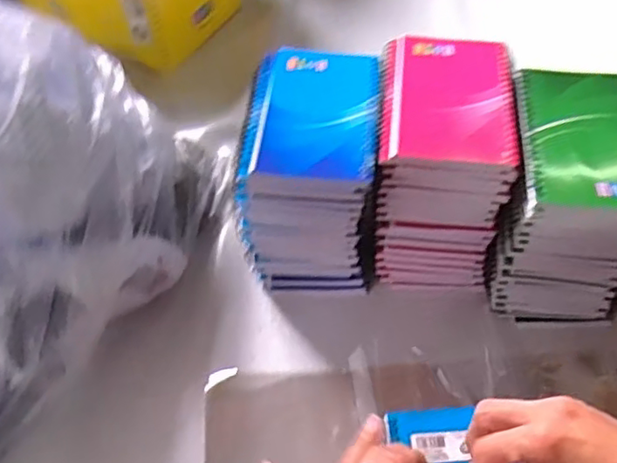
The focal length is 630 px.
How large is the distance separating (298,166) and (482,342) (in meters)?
0.213

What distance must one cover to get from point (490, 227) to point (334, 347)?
6.07 inches

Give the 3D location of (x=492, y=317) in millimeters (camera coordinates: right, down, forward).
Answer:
(152, 71, 516)

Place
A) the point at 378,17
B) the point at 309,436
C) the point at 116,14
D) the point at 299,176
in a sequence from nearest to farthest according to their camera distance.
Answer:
the point at 299,176 < the point at 309,436 < the point at 116,14 < the point at 378,17

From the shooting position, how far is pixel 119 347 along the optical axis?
510 millimetres

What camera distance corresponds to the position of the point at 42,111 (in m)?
0.437

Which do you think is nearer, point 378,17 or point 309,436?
point 309,436

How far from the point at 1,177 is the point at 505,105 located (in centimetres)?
34.3

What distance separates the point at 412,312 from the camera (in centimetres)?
51.7

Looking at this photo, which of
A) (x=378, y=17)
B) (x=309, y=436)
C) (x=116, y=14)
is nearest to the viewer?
(x=309, y=436)

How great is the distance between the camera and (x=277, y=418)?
1.544 feet

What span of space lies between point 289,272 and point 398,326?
0.099 meters

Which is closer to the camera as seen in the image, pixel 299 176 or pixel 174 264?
pixel 299 176

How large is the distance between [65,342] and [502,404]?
0.954ft

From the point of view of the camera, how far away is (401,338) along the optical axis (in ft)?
1.653

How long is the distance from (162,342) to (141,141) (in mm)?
161

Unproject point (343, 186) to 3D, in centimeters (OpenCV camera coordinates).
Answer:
(2.3, -3.0, 42.0)

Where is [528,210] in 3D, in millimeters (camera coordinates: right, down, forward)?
(142, -14, 404)

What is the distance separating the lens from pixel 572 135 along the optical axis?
42.0 centimetres

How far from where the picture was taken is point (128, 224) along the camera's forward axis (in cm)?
45.8

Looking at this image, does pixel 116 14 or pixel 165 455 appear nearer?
pixel 165 455

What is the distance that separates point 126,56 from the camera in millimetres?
677

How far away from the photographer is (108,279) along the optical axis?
450mm
